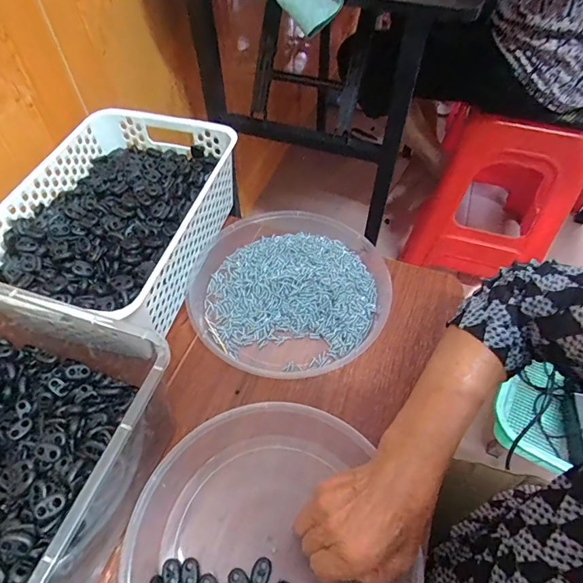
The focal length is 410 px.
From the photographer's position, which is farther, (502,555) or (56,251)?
(56,251)

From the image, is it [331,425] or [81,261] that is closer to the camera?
[331,425]

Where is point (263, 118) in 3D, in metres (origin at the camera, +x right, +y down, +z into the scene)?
(-0.054, -0.333, 0.781)

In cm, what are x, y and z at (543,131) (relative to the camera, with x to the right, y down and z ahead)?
(53.3, -33.9, 85.8)

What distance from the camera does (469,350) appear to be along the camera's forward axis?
338 millimetres

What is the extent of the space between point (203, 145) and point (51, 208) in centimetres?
20.4

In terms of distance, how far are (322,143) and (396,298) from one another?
0.381 m

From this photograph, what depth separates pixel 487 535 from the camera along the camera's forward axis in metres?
0.376

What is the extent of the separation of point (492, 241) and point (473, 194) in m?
0.583

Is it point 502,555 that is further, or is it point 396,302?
point 396,302

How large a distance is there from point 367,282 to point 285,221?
0.464ft

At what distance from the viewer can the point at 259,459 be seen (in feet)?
1.282

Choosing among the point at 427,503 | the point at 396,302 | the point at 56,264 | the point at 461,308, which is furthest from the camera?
the point at 396,302

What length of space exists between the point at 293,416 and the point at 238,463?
0.071 metres

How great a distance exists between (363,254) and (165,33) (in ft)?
1.745

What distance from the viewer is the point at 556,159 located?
89.2cm

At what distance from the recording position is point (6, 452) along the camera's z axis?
349mm

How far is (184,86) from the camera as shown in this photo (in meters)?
0.780

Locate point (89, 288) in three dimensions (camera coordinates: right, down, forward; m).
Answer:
(-0.210, -0.003, 0.421)

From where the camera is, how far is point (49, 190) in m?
0.488

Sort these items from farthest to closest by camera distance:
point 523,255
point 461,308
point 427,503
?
1. point 523,255
2. point 461,308
3. point 427,503

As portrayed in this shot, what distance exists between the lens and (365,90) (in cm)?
71.7

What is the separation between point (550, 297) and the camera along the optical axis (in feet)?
1.044
